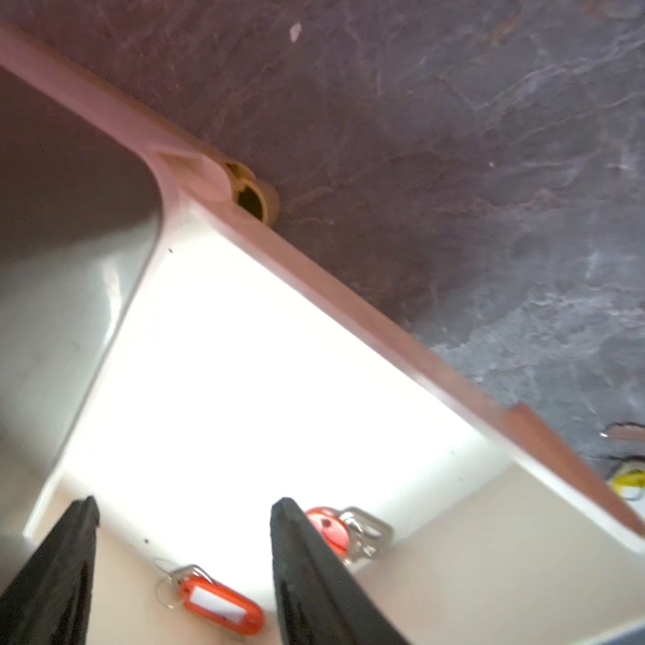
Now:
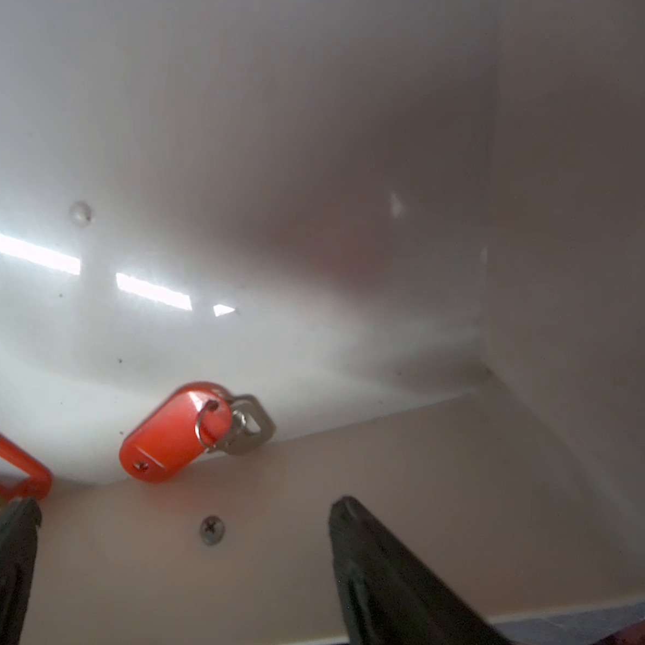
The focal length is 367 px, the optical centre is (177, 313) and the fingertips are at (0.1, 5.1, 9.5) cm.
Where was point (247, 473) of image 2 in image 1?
[384, 573]
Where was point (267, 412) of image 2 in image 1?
[375, 516]
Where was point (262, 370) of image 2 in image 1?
[351, 484]
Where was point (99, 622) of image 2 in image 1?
out of view
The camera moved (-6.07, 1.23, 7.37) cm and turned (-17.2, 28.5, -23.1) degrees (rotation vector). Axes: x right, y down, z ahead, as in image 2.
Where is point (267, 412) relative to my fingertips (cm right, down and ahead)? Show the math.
Same point in image 1: (375, 516)
Lens distortion: small
With the camera's turn undone = (375, 516) rotated by (17.2, -28.5, 23.1) degrees = (114, 396)
Parallax in x = 114 - 267 = -153 px
Pixels from centre = 114 - 177 = -63 px
Depth = (focal length × move right - pixels from centre × move ahead) / parallax = (367 × (-6.07) - (-63) × 7.37) / (-153) = (-2227.69 - (-464.31)) / (-153) = -1763.38 / (-153) = 11.5 cm
Right of the camera ≈ 2.9 cm
Down from the camera ≈ 2.9 cm
Offset = (right, down, depth) - fingertips = (2.9, 2.9, 11.5) - (0.1, 5.1, 9.5) = (2.8, -2.2, 2.0) cm
Between the fingers? no
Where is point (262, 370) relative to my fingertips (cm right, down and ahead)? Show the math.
Same point in image 1: (351, 484)
Lens distortion: small
With the camera's turn undone = (351, 484) rotated by (17.2, -28.5, 23.1) degrees = (107, 369)
Parallax in x = 107 - 262 = -155 px
Pixels from centre = 107 - 177 = -70 px
Depth = (focal length × move right - pixels from centre × move ahead) / parallax = (367 × (-6.07) - (-70) × 7.37) / (-155) = (-2227.69 - (-515.9)) / (-155) = -1711.79 / (-155) = 11.0 cm
Right of the camera = (x - centre x) × depth / focal length = (262 - 177) × 11.0 / 367 = 2.5 cm
Down from the camera = (y - centre y) × depth / focal length = (370 - 313) × 11.0 / 367 = 1.7 cm
Offset = (right, down, depth) - fingertips = (2.5, 1.7, 11.0) - (0.1, 5.1, 9.5) = (2.4, -3.4, 1.5) cm
Between the fingers? no
